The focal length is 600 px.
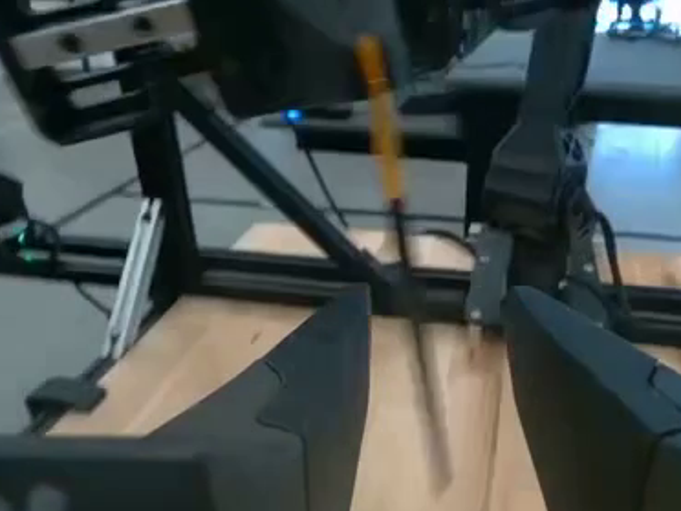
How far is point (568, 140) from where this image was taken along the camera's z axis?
1.564 feet

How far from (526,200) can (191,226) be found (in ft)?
1.088

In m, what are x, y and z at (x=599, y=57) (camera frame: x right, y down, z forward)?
(0.447, -0.341, 0.975)

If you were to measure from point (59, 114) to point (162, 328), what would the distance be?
16.50 inches

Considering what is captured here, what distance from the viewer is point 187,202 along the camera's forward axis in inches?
23.71

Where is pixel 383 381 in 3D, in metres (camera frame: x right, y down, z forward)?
(0.037, 0.105, 0.495)

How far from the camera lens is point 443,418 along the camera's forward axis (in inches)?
17.81

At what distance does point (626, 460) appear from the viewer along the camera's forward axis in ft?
0.206

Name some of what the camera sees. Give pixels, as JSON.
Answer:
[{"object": "orange-handled brush", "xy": [383, 119]}]

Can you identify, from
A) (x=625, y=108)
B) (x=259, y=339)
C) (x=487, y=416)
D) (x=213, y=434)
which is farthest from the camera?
(x=625, y=108)

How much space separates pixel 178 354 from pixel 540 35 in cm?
41.8

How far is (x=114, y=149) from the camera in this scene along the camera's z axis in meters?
3.868

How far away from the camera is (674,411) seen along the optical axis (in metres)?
0.061

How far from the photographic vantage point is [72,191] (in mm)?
3237

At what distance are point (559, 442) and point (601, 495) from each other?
0.48 inches

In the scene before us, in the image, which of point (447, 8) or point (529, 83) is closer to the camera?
point (447, 8)

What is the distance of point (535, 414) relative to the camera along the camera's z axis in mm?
89

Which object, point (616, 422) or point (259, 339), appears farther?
point (259, 339)
